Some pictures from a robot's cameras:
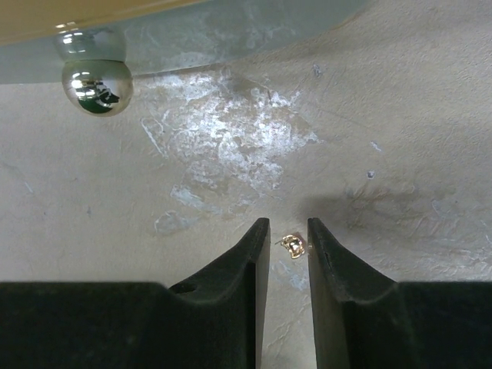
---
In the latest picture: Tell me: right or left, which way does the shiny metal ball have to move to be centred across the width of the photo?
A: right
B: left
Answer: A
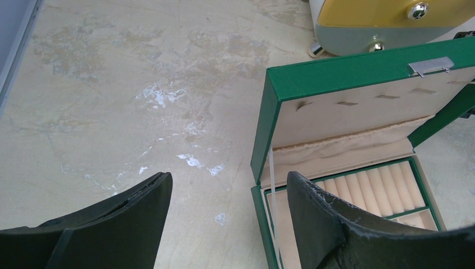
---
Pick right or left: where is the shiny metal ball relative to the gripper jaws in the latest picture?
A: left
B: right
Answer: B
